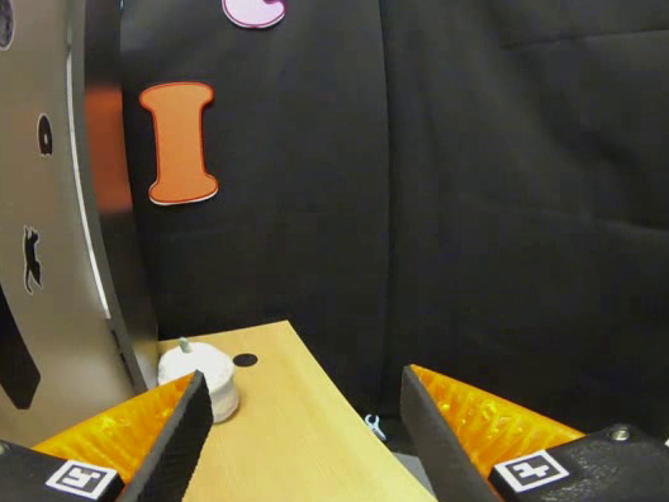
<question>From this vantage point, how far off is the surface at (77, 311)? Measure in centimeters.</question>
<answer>35.3 cm</answer>
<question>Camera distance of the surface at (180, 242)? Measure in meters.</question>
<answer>0.987 m</answer>
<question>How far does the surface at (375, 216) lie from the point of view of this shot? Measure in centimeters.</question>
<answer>120.4 cm</answer>
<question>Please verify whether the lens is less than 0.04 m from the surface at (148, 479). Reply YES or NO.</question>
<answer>NO</answer>
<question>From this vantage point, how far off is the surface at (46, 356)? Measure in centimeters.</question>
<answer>24.6 cm</answer>
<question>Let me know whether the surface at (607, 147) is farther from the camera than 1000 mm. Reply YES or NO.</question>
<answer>NO</answer>
